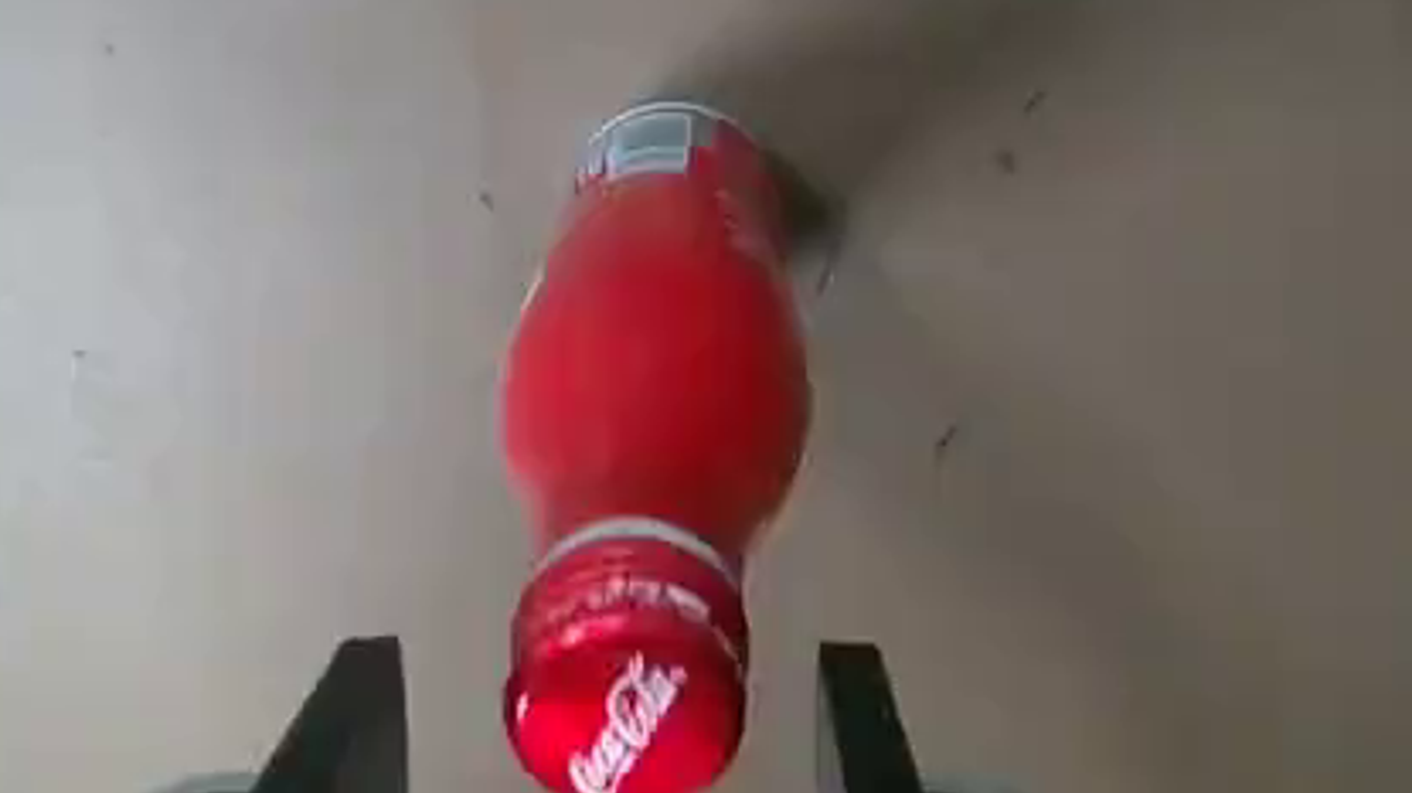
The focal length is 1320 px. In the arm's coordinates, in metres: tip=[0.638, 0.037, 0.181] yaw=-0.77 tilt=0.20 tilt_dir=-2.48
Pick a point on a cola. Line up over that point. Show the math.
Cola: at (654, 399)
Spot straight below the gripper: (616, 695)
Gap right in the image ≈ 0.002 m
Gap up in the image ≈ 0.020 m
Image right, in the arm's axes = (cos(yaw), sin(yaw)) = (cos(-0.77), sin(-0.77)) = (0.718, -0.696)
Image up, in the arm's axes = (-sin(yaw), cos(yaw)) = (0.696, 0.718)
Move = gap right · image right + gap up · image up = 0.002 · (0.718, -0.696) + 0.020 · (0.696, 0.718) = (0.015, 0.013) m
New position = tip + move = (0.638, 0.037) + (0.015, 0.013) = (0.653, 0.050) m
Distance to move = √(0.015² + 0.013²) = 0.01985 m
Lined up before moving (within 0.02 m)? 0.01985 < 0.02, so yes
